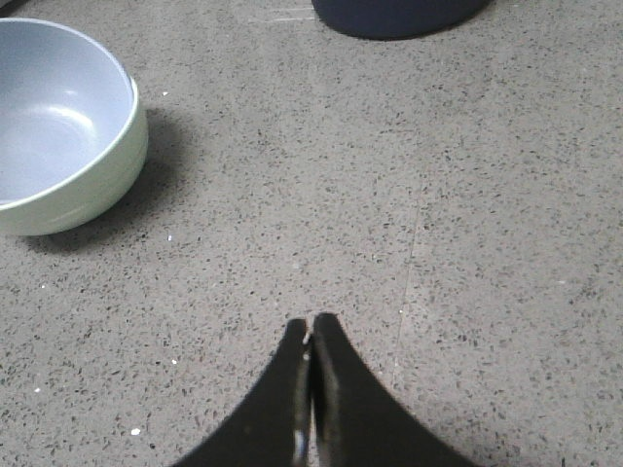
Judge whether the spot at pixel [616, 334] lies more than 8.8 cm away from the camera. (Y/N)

Y

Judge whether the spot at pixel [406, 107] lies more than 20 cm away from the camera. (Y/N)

Y

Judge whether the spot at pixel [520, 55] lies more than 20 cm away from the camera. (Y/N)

Y

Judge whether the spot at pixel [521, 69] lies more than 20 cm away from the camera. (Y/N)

Y

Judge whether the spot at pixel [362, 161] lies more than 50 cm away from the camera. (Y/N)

N

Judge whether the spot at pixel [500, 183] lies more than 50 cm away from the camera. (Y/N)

N

